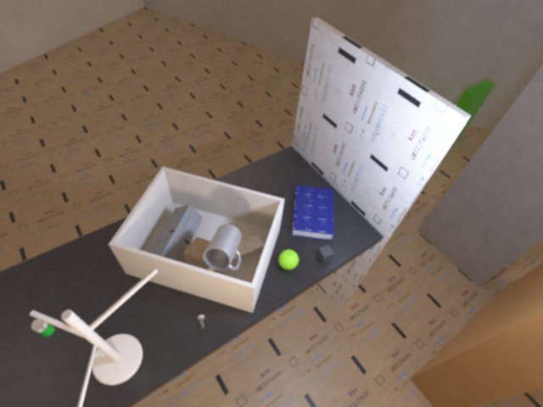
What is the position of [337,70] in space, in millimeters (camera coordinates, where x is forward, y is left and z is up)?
(1025, -202, 409)

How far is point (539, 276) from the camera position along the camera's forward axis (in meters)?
1.383

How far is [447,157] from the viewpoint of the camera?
255.8cm

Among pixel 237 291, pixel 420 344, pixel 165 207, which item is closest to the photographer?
pixel 237 291

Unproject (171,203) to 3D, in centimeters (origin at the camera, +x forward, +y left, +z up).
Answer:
(117.1, 35.1, 0.1)

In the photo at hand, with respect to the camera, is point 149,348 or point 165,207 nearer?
point 149,348

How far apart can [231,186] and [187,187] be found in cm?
16.4

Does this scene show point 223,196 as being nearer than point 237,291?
No

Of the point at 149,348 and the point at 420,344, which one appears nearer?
the point at 149,348

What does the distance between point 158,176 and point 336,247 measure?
2.025ft

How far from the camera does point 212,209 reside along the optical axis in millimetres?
1138

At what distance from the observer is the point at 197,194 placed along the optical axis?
109.8cm

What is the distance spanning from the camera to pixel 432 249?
202.5 cm

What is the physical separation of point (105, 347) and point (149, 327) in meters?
0.162

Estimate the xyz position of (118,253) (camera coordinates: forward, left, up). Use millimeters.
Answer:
(896, 412, -134)

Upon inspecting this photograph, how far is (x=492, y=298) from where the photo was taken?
1.856 metres

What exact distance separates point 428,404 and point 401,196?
1.098 metres

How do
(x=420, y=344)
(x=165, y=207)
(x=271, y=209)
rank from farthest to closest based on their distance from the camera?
(x=420, y=344), (x=165, y=207), (x=271, y=209)

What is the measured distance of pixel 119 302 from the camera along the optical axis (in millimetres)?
694

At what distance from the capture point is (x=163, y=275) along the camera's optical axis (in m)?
0.933

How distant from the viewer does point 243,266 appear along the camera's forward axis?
1.042m

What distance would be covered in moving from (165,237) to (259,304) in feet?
1.116

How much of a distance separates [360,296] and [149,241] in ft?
3.942
